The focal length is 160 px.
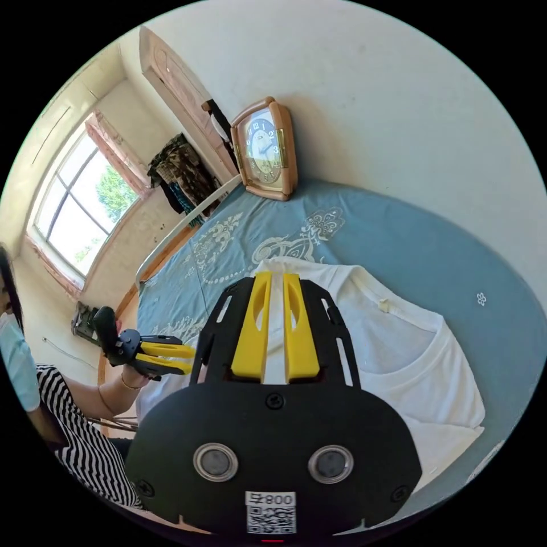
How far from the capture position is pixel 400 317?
0.207m

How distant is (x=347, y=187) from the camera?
1.460ft

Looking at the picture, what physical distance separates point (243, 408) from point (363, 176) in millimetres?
563

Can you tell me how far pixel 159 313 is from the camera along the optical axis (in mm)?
559

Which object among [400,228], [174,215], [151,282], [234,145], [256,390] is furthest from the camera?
[174,215]

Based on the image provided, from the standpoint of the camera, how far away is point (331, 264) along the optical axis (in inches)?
12.86

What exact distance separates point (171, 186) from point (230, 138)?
1526 mm

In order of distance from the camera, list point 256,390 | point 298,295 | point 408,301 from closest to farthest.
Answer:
point 256,390 → point 298,295 → point 408,301

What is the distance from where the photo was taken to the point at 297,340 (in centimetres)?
7.2

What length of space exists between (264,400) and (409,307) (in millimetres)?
276

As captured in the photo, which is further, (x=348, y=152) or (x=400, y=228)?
(x=348, y=152)

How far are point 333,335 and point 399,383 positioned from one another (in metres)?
0.212

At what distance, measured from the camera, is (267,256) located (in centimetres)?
43.7

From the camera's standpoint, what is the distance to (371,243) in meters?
0.307

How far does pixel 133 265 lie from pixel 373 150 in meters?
3.867

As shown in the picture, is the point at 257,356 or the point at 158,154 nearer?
the point at 257,356

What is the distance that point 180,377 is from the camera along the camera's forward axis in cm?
32.8

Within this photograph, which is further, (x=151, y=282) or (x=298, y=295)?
(x=151, y=282)

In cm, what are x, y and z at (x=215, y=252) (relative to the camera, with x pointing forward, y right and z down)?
(58.8, -22.6, -10.2)

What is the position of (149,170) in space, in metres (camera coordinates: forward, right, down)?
(1.388, -1.590, -1.374)

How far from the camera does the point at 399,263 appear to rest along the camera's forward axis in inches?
9.99

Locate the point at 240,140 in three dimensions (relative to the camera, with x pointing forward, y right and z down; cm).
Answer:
(59.8, -16.7, -67.0)

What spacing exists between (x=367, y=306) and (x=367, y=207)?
28.1 centimetres
